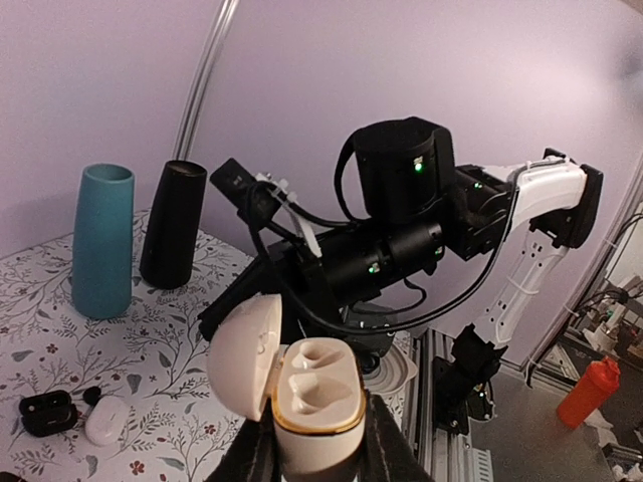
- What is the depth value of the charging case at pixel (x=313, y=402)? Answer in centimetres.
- ~7.2 centimetres
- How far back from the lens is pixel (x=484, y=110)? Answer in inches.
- ~23.9 inches
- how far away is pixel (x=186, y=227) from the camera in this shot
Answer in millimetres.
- ~527 millimetres
